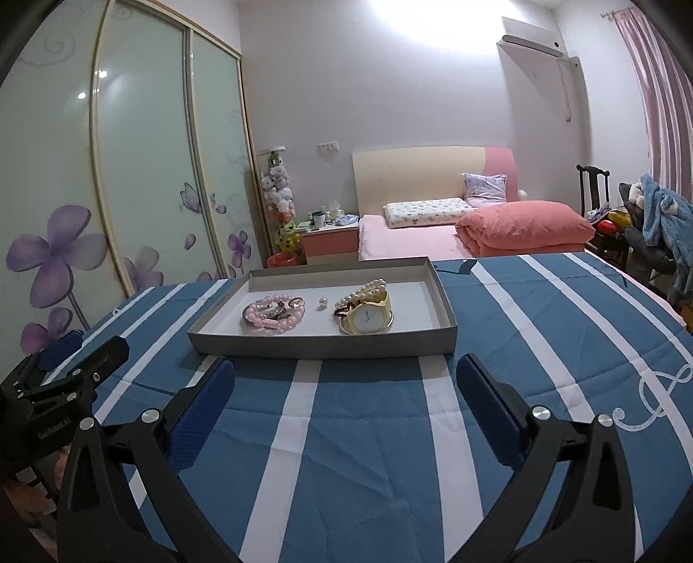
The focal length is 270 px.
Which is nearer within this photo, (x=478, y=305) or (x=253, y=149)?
(x=478, y=305)

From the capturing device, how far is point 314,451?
0.181 m

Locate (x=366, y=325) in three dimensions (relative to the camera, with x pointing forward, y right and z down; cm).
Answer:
(30.7, 2.3, 5.2)

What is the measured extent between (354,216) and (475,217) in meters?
1.129

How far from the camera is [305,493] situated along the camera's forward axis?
0.145 m

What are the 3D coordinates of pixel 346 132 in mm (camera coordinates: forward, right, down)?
(2039, 4, -1268)

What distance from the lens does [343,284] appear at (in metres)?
0.451

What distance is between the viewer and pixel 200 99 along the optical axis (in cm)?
130.4

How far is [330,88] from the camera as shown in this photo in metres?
1.883

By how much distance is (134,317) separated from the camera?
1.448 feet

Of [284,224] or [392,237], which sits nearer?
[392,237]

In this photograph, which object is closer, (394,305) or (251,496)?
(251,496)

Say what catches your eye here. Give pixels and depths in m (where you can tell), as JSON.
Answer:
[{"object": "gold watch", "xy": [368, 320], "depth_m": 0.306}, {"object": "small pearl earring", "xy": [322, 303], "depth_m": 0.397}, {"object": "grey tray", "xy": [329, 344], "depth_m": 0.271}, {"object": "white pearl bracelet", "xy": [368, 290]}, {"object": "pink bead bracelet", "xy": [277, 314]}]

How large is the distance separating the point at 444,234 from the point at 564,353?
1501mm

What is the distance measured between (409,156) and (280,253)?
1379 mm

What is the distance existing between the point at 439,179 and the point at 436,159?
0.602 feet

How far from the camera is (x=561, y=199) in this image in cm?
201.8

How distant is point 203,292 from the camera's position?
51.1 cm
